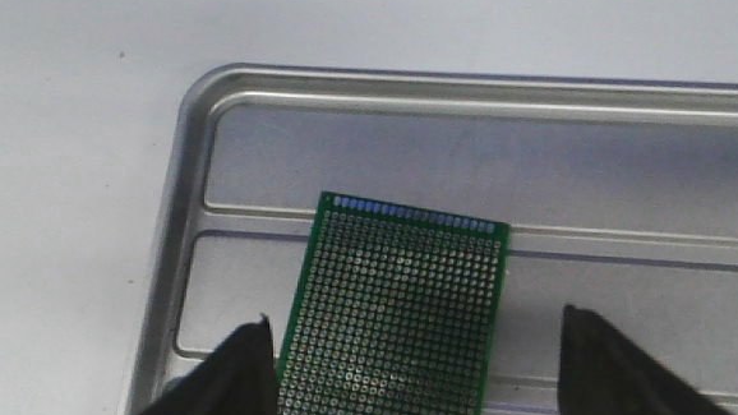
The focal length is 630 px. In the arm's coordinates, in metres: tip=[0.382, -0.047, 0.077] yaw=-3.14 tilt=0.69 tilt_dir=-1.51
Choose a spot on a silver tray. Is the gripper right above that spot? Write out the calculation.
Silver tray: pixel (656, 201)
Going straight down, the gripper lands at: (430, 379)
Gap right in the image: about 0.071 m
Gap up in the image: about 0.052 m
Image right, in the arm's axes = (cos(yaw), sin(yaw)) = (cos(-3.14), sin(-3.14)) = (-1.000, -0.002)
Image up, in the arm's axes = (-sin(yaw), cos(yaw)) = (0.002, -1.000)
Move = gap right * image right + gap up * image up = 0.071 * (-1.000, -0.002) + 0.052 * (0.002, -1.000) = (-0.071, -0.052) m
Goal = tip + move = (0.382, -0.047) + (-0.071, -0.052) = (0.311, -0.099) m
Length of the move = sqrt((-0.071)^2 + (-0.052)^2) = 0.088 m
Lined up (within 0.02 m)? 0.088 >= 0.02, so no
